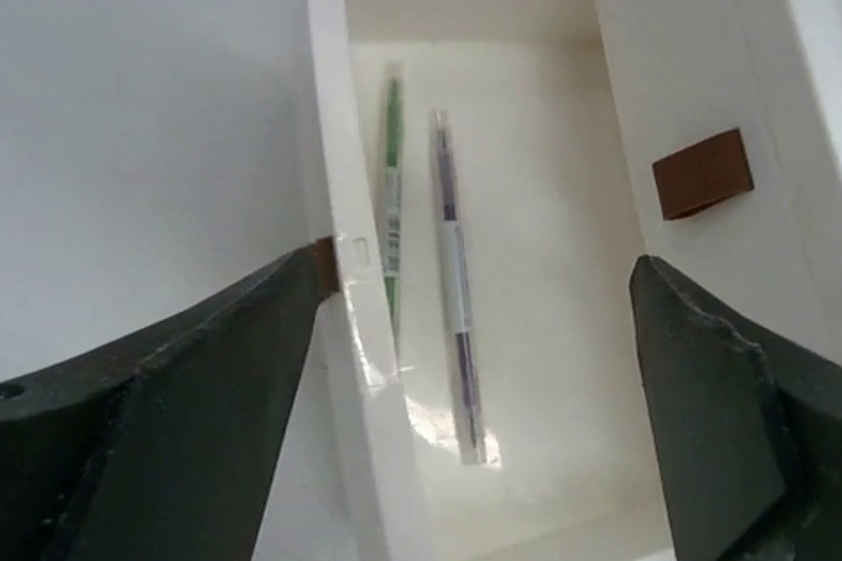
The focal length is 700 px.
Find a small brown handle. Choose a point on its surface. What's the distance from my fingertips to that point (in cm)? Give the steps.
Where the fingertips would meet: at (472, 271), depth ≈ 14.9 cm
Small brown handle: at (703, 174), depth ≈ 22.5 cm
Forward = object depth − fingertip depth = 22.5 − 14.9 = 7.6 cm
Right of the fingertips ≈ 7.1 cm
Down from the fingertips ≈ -2.3 cm
Distance = √(forward² + right² + down²) = √(7.6² + 7.1² + (-2.3)²) = 10.7 cm
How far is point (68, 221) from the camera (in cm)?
33.5
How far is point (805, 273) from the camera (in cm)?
19.6
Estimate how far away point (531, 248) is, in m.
0.33
